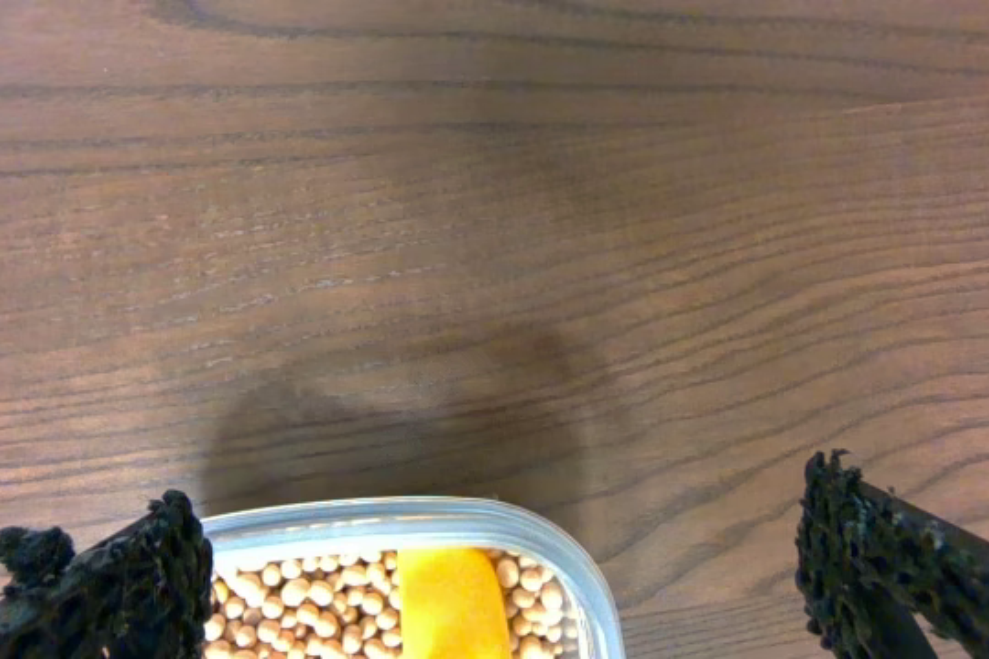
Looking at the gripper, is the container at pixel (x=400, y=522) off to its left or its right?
left
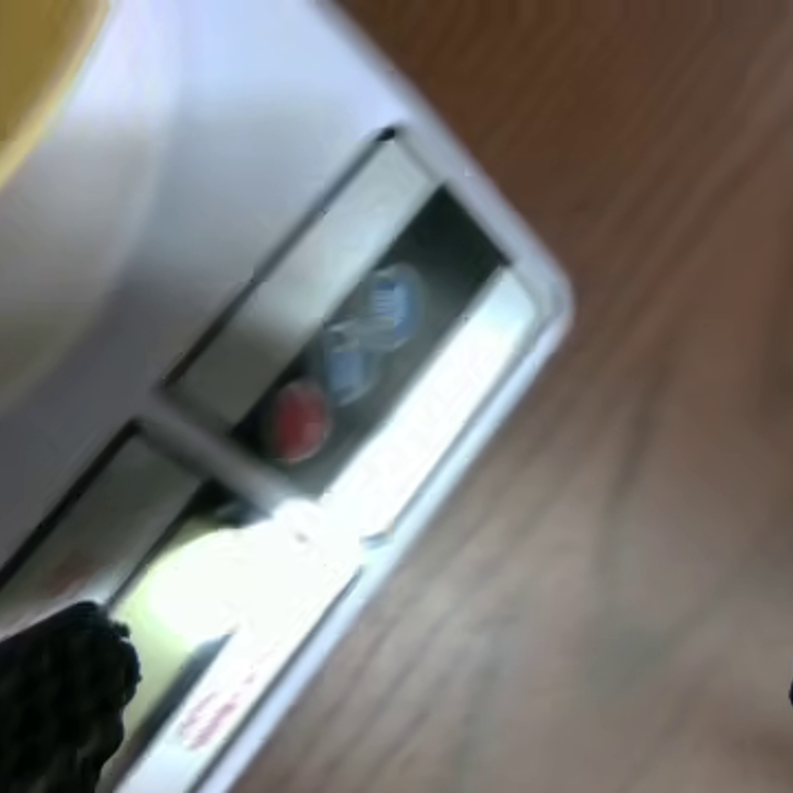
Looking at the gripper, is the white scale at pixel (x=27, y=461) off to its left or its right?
left
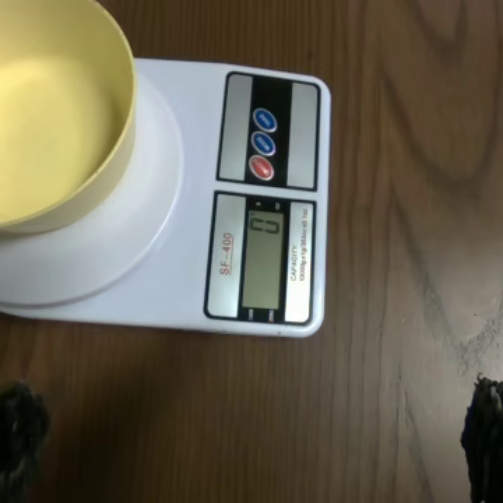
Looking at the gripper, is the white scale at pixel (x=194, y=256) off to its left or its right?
left
